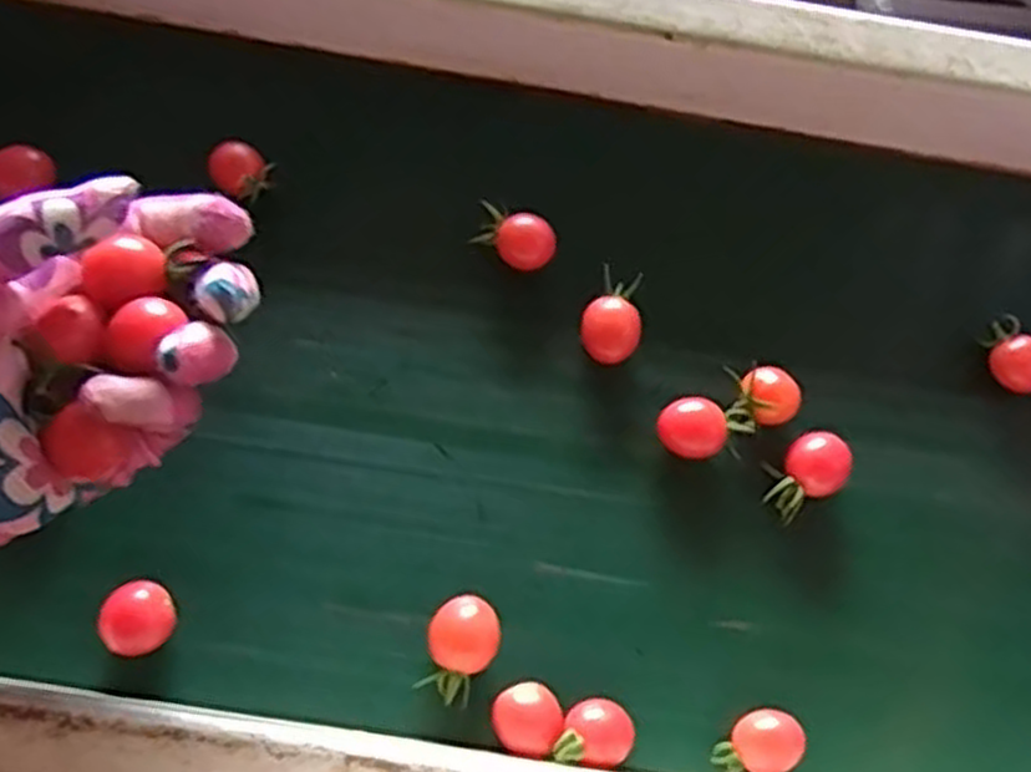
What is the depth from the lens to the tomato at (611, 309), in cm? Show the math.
Edge pixels: (638, 272), (613, 365)
Real span across the line of sight ≈ 4.2 cm
Apparent span = √((638 - 613)² + (365 - 272)²) = 96 px
Focal length ≈ 960 px
Depth = focal length · real span / apparent span = 960 · 4.2 / 96 = 42.0 cm
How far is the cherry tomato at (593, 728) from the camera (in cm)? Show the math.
Edge pixels: (553, 744), (634, 744)
Real span across the line of sight ≈ 3.1 cm
Apparent span = 634 - 553 = 81 px
Depth = focal length · real span / apparent span = 960 · 3.1 / 81 = 36.7 cm
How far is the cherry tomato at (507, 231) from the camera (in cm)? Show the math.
Edge pixels: (480, 228), (556, 251)
Real span across the line of sight ≈ 3.5 cm
Apparent span = √((556 - 480)² + (251 - 228)²) = 79 px
Depth = focal length · real span / apparent span = 960 · 3.5 / 79 = 42.5 cm
